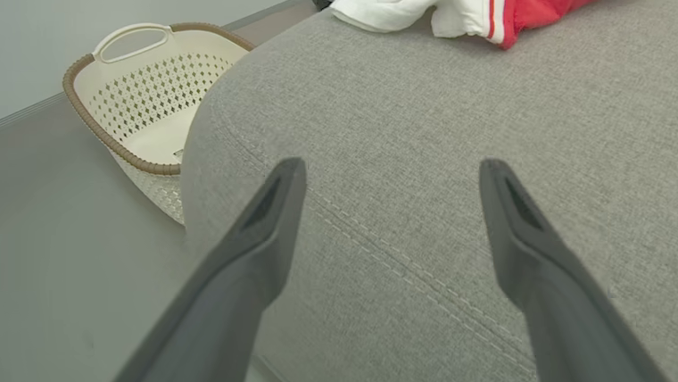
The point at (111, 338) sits 53.7 cm from the camera.
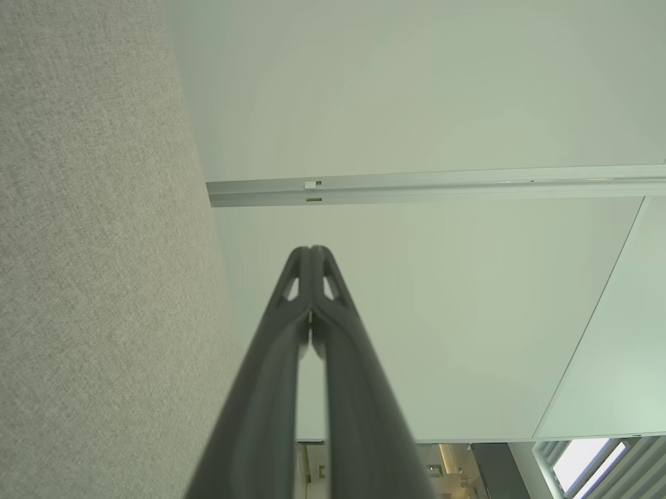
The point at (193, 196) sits 35.6 cm from the camera.
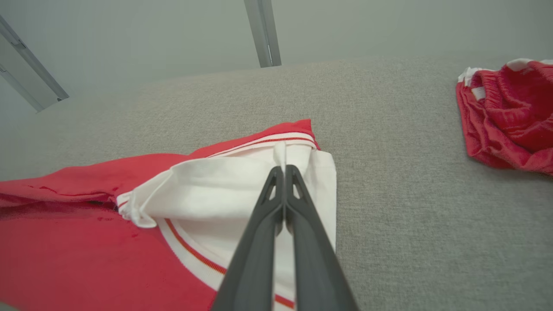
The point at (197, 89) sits 36.7 cm from the camera.
